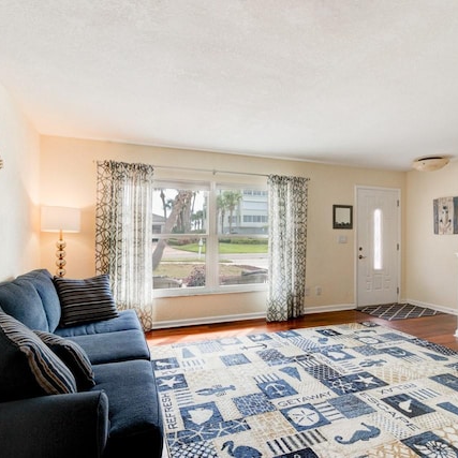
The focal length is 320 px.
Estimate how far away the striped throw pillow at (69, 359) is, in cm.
156.0
